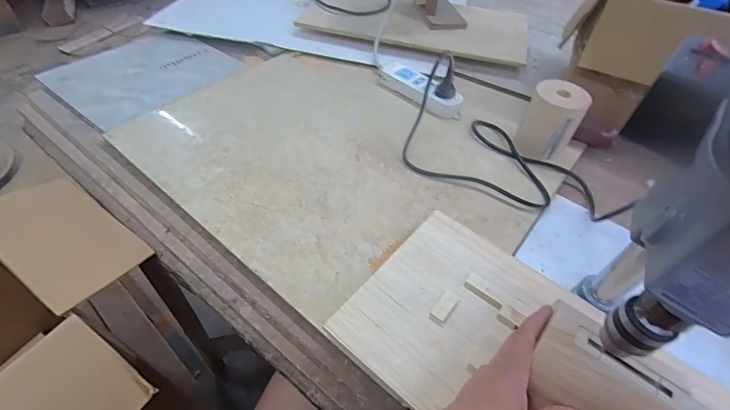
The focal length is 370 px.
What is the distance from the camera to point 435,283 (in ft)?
1.341

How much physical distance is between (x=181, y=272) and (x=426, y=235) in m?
0.320

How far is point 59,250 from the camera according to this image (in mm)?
596

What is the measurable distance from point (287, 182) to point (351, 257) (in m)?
0.156

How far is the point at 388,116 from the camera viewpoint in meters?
0.664

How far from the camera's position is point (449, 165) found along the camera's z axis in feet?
1.902

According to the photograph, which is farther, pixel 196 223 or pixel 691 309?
pixel 196 223

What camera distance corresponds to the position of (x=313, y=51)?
77.1cm

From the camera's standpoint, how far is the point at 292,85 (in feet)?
2.309

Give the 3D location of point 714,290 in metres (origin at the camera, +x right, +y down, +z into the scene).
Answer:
(0.175, 0.043, 0.184)

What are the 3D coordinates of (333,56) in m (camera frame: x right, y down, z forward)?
(-0.066, -0.309, 0.765)

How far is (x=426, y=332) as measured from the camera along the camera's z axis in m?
0.374

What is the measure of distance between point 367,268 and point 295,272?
8.7 centimetres

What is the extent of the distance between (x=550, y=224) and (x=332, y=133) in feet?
1.192

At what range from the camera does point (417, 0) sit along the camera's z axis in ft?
2.688

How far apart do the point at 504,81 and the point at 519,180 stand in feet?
0.946

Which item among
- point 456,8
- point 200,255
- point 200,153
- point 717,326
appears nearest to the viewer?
point 717,326

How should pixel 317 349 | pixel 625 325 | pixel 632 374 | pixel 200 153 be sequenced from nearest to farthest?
1. pixel 625 325
2. pixel 632 374
3. pixel 317 349
4. pixel 200 153

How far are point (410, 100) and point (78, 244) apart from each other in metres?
0.633

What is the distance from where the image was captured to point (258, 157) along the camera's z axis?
1.849 feet

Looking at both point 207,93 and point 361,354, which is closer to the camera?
point 361,354

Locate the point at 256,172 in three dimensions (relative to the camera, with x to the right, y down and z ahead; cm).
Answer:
(-16.1, -4.9, 54.3)

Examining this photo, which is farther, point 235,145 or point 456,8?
point 456,8
